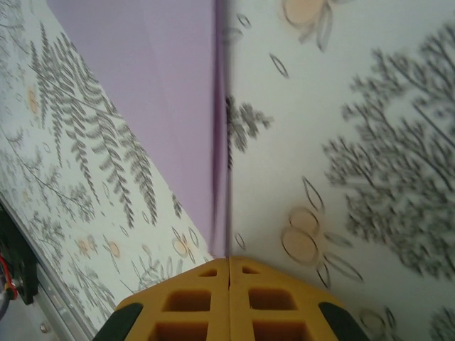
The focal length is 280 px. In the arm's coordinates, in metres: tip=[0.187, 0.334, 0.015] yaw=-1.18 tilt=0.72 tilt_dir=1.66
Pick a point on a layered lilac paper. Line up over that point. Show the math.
Layered lilac paper: pixel (152, 52)
Where the gripper would land: (233, 269)
Error right in the image ≈ -0.033 m
Error up in the image ≈ 0.071 m
Image right, in the arm's axes = (cos(yaw), sin(yaw)) = (cos(-1.18), sin(-1.18)) = (0.381, -0.925)
Image up, in the arm's axes = (-sin(yaw), cos(yaw)) = (0.925, 0.381)
Move = error right × image right + error up × image up = -0.033 × (0.381, -0.925) + 0.071 × (0.925, 0.381) = (0.053, 0.058) m
Target = tip + move = (0.187, 0.334) + (0.053, 0.058) = (0.240, 0.392) m
Distance to move = √(0.053² + 0.058²) = 0.079 m
Already lined up (within 0.02 m)? 0.079 ≥ 0.02, so no
